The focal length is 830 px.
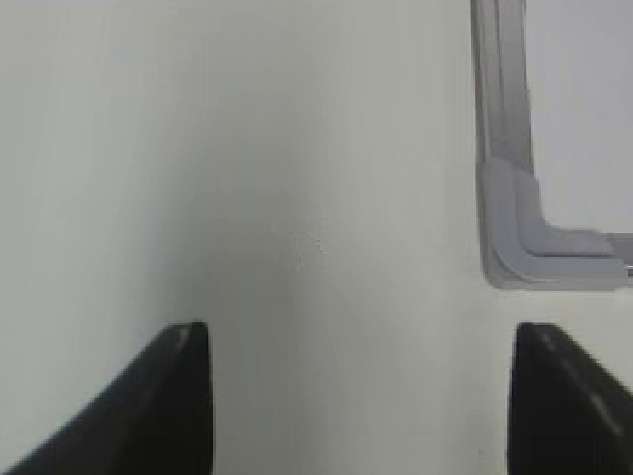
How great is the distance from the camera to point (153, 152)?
13.50 inches

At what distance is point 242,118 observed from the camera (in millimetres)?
344

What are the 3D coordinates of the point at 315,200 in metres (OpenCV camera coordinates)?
(0.000, -0.015, 0.333)

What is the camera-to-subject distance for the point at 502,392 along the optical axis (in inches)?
12.21

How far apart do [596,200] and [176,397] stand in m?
0.26

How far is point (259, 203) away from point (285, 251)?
22mm

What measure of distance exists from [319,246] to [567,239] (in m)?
0.10

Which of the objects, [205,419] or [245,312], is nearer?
[205,419]

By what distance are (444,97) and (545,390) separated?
25.3cm

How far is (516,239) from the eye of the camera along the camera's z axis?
1.046ft

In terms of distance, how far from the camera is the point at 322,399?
12.35 inches

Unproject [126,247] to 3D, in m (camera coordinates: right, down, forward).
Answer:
(-0.075, 0.004, 0.333)

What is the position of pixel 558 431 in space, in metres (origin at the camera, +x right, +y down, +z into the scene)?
(0.027, 0.022, 0.096)

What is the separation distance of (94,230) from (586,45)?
0.21 meters

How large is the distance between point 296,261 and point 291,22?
105mm

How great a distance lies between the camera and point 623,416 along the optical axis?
0.09 metres

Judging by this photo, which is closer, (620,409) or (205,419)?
(620,409)

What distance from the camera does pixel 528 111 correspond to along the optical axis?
33.3 centimetres

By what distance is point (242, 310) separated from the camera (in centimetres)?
32.4

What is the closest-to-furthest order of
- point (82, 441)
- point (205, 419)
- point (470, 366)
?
point (82, 441), point (205, 419), point (470, 366)

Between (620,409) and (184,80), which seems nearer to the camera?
(620,409)

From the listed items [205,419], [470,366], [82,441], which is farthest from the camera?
[470,366]

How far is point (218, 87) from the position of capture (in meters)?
0.35
